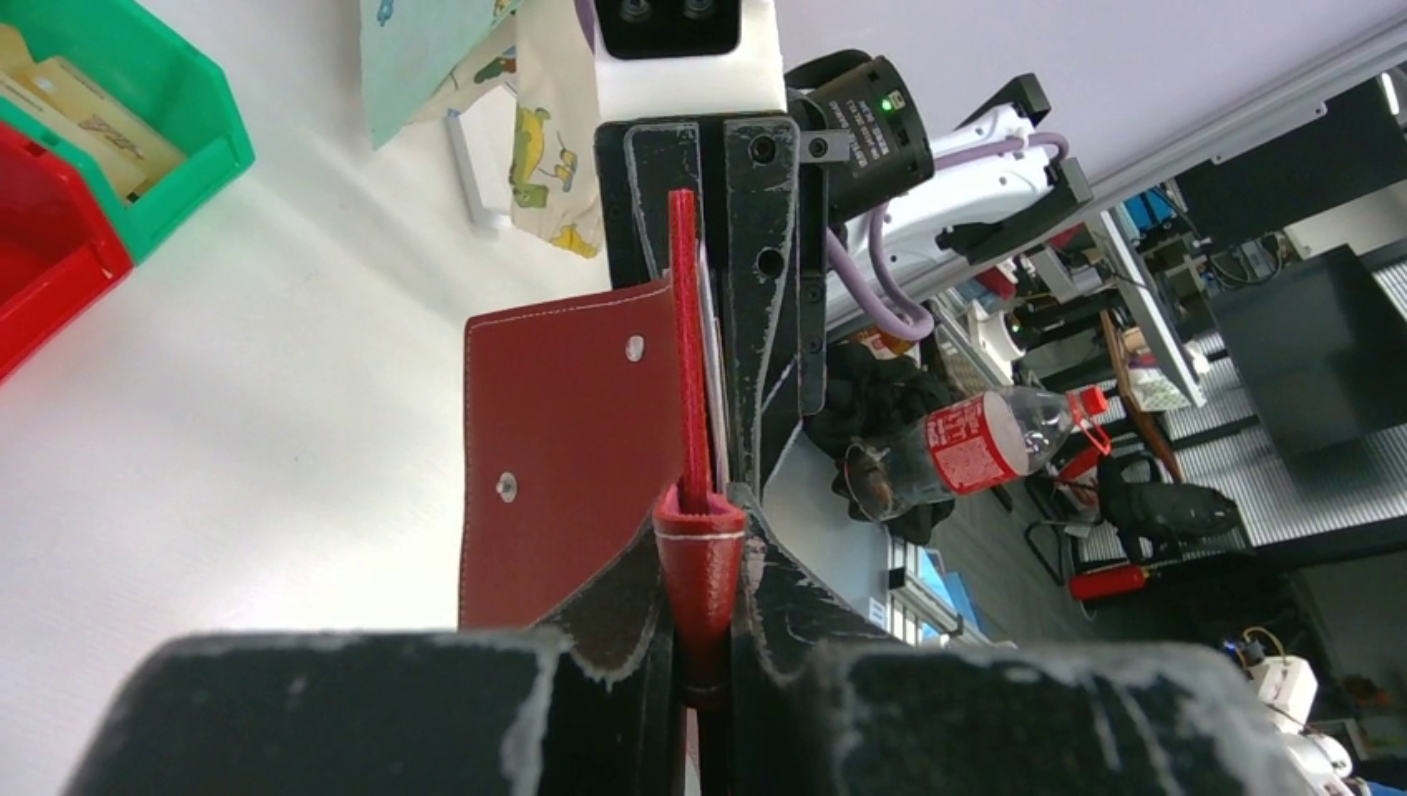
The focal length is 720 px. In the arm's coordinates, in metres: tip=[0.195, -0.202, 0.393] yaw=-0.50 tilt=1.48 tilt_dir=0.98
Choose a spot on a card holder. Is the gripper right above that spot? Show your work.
Card holder: pixel (566, 448)
Spot straight below the gripper: (564, 552)
Error right in the picture ≈ -0.008 m
Error up in the picture ≈ 0.023 m
Picture right, in the arm's axes = (cos(yaw), sin(yaw)) = (cos(-0.50), sin(-0.50)) = (0.878, -0.479)
Picture up, in the arm's axes = (-sin(yaw), cos(yaw)) = (0.479, 0.878)
Move = error right × picture right + error up × picture up = -0.008 × (0.878, -0.479) + 0.023 × (0.479, 0.878) = (0.004, 0.024) m
Target = tip + move = (0.195, -0.202) + (0.004, 0.024) = (0.199, -0.178) m
Distance to move = √(0.004² + 0.024²) = 0.024 m
Lined up (within 0.02 m)? 0.024 ≥ 0.02, so no
